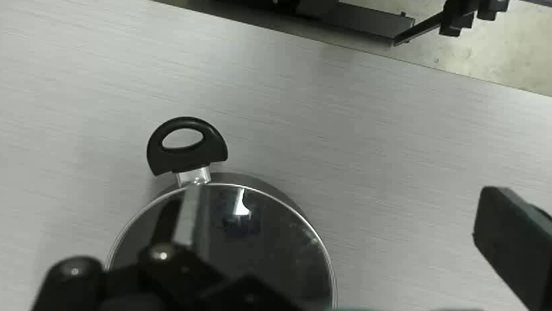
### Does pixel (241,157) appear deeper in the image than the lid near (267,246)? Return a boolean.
True

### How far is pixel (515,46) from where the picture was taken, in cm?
154.2 centimeters.

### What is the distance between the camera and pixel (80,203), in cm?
61.2 centimeters.

